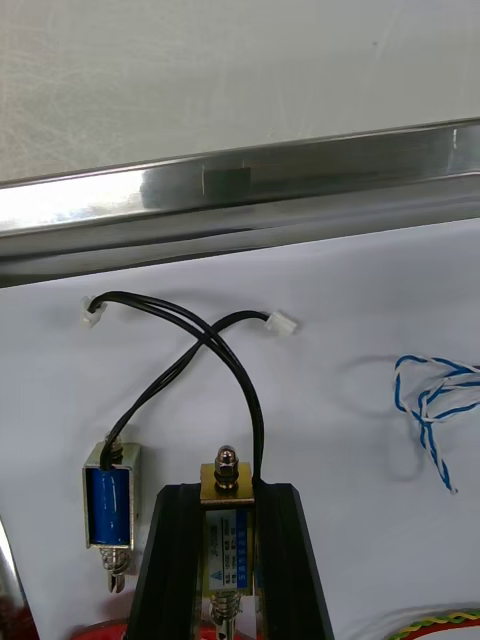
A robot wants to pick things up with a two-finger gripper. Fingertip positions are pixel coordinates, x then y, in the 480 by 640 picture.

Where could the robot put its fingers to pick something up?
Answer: [[56, 486], [175, 497]]

